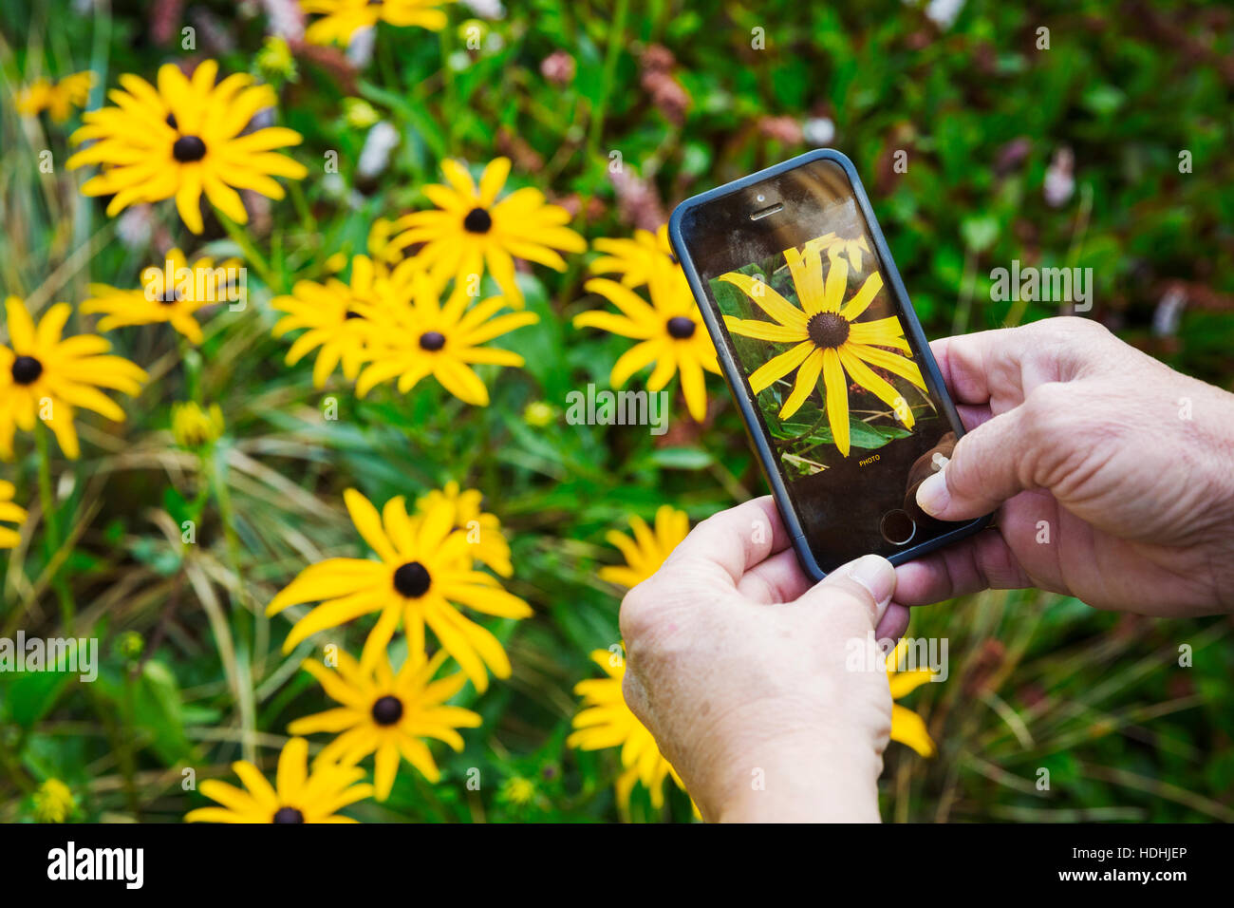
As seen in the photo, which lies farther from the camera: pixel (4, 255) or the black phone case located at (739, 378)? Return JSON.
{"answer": "pixel (4, 255)"}
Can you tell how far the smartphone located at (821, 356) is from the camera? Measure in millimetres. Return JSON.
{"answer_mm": 420}
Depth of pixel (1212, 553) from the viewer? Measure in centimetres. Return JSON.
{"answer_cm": 39.2}
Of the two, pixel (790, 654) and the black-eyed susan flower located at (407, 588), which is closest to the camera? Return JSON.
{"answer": "pixel (790, 654)"}
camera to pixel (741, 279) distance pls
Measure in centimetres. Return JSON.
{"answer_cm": 41.7}
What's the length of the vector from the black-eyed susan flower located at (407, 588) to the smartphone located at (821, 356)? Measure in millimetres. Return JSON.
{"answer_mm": 147}
